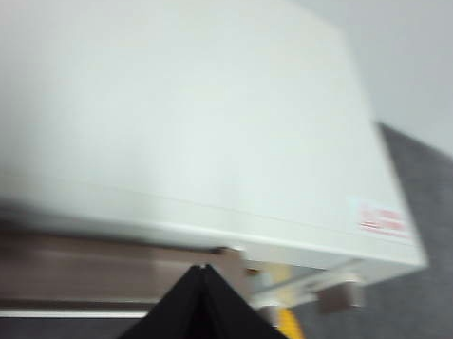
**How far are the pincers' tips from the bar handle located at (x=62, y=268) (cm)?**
Around 5.9 cm to the bar handle located at (x=62, y=268).

